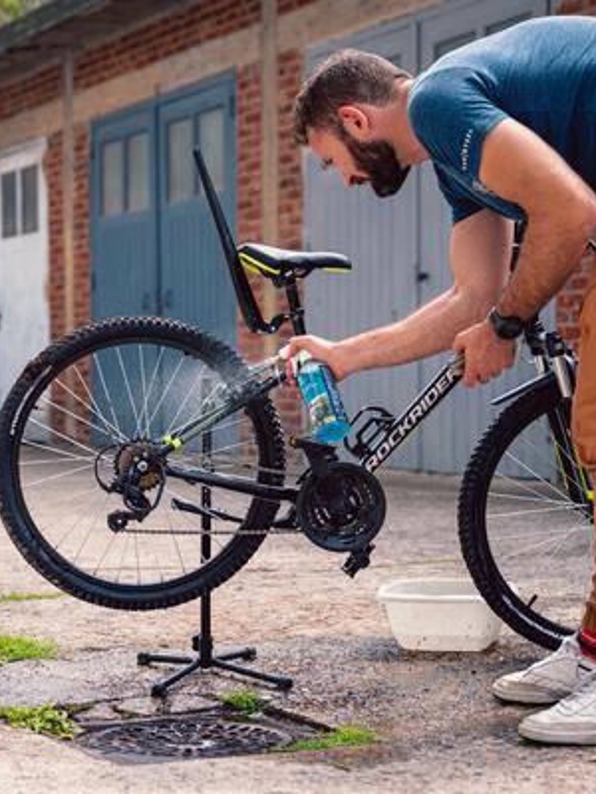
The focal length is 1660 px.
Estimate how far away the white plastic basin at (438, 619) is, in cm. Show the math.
Edges: (385, 615), (495, 615)
Actual size: about 27.7 cm
Size in pixels = 495 - 385 = 110 px
Depth = focal length * actual size / size in pixels = 1660 * 27.7 / 110 = 418.0 cm
